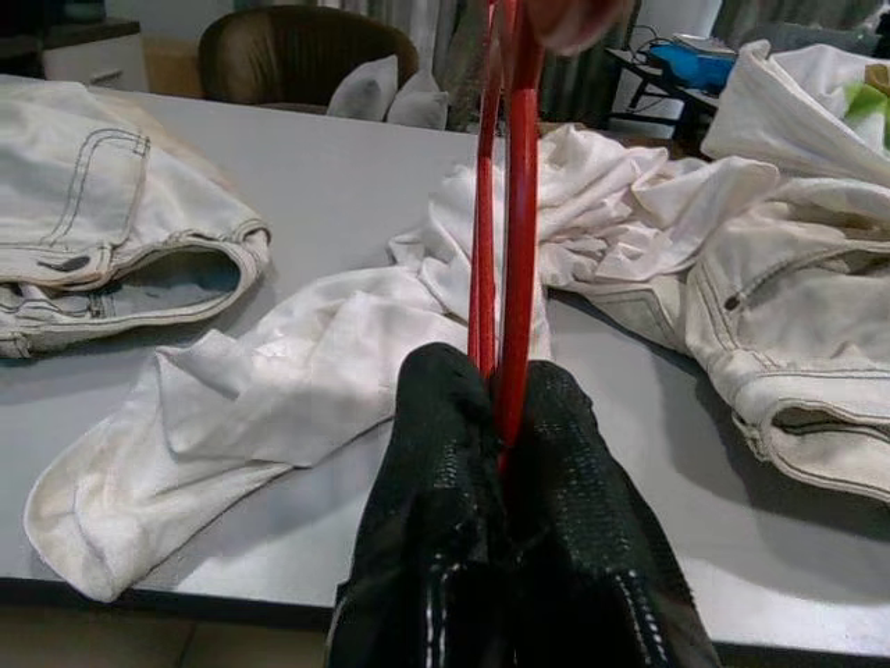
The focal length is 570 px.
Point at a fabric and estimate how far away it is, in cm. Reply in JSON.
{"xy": [366, 93], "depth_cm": 137.4}
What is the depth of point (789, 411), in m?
0.242
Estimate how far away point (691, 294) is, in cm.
34.5
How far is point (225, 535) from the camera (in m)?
0.211
